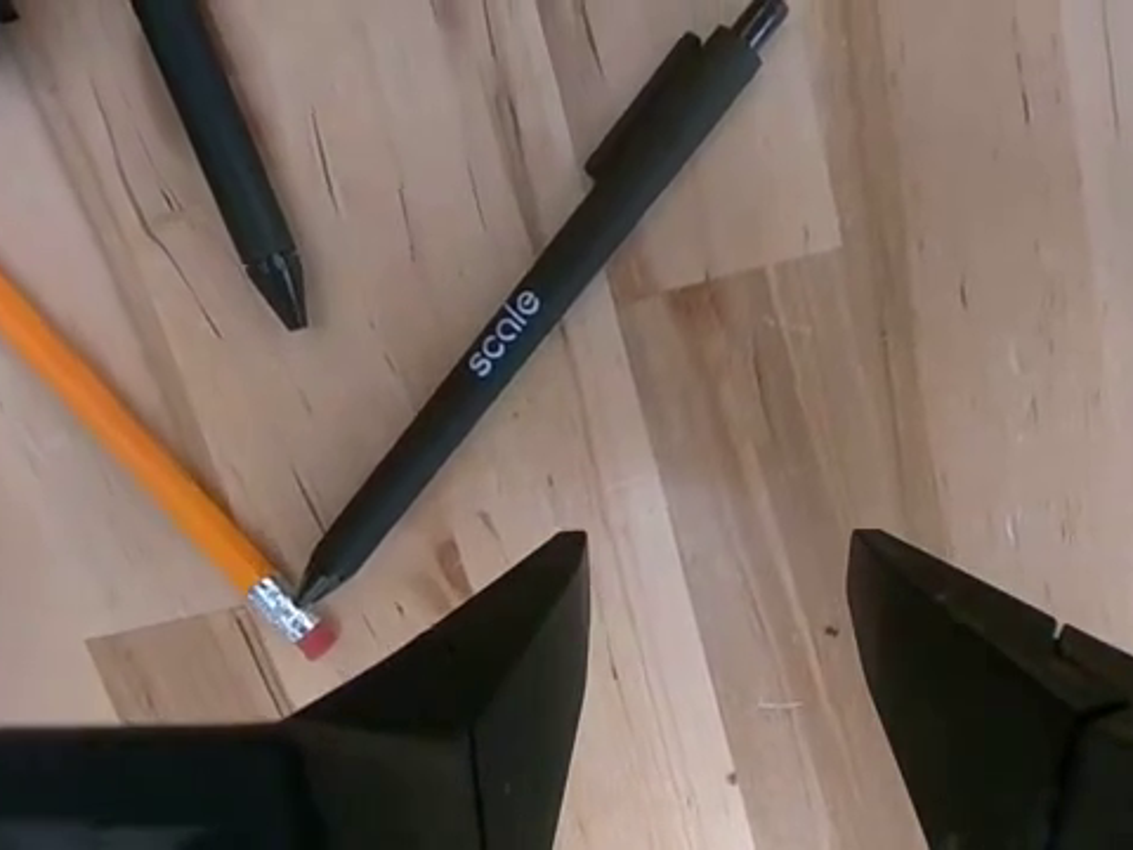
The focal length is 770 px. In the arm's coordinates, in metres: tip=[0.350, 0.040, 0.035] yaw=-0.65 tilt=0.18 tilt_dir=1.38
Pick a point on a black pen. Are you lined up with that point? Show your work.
Black pen: at (532, 301)
Going straight down, the gripper lands at: (730, 479)
Error right in the picture: about -0.036 m
Error up in the picture: about 0.034 m
Picture right, in the arm's axes = (cos(yaw), sin(yaw)) = (cos(-0.65), sin(-0.65)) = (0.796, -0.605)
Picture up, in the arm's axes = (-sin(yaw), cos(yaw)) = (0.605, 0.796)
Move = error right * picture right + error up * picture up = -0.036 * (0.796, -0.605) + 0.034 * (0.605, 0.796) = (-0.008, 0.049) m
New position = tip + move = (0.350, 0.040) + (-0.008, 0.049) = (0.342, 0.089) m
Length of the move = sqrt((-0.008)^2 + 0.049^2) = 0.050 m
Lined up (within 0.02 m)? 0.050 >= 0.02, so no
